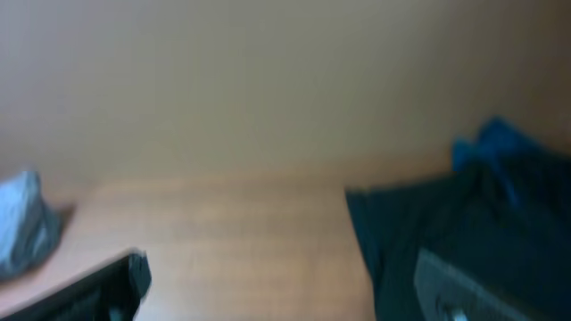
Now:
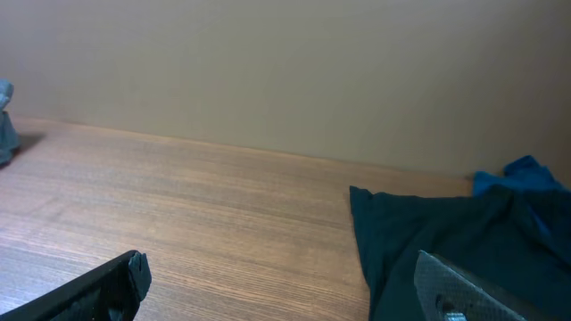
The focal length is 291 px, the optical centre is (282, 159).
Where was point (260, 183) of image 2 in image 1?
[269, 204]
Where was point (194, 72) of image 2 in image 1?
[186, 120]
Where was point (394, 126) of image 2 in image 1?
[372, 121]
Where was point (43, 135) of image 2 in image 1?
[74, 206]
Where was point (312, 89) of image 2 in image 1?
[292, 109]
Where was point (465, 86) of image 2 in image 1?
[424, 74]
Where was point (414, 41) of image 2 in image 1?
[368, 48]
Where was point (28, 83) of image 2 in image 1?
[48, 163]
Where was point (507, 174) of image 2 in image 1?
[480, 137]
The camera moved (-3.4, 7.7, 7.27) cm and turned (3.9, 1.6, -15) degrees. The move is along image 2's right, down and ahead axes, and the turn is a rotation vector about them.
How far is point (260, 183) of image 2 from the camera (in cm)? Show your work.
Match in image 1: (269, 204)
Lens distortion: small
With the camera's turn undone = (269, 204) rotated by (-3.9, -1.6, 15) degrees = (247, 218)
Parallax in y = 218 - 183 = 35 px
Pixels from centre = 218 - 159 = 59 px
Depth = (focal length * move down - pixels from centre * move ahead) / parallax = (291 * 7.7 - 59 * 7.27) / 35 = (2240.7 - 428.93) / 35 = 1811.77 / 35 = 51.8 cm
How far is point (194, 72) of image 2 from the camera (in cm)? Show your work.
Match in image 1: (186, 120)
Lens distortion: small
With the camera's turn undone = (186, 120) rotated by (-3.9, -1.6, 15) degrees = (189, 115)
Parallax in y = 115 - 72 = 43 px
Pixels from centre = 115 - 159 = -44 px
Depth = (focal length * move down - pixels from centre * move ahead) / parallax = (291 * 7.7 - (-44) * 7.27) / 43 = (2240.7 - (-319.88)) / 43 = 2560.58 / 43 = 59.5 cm
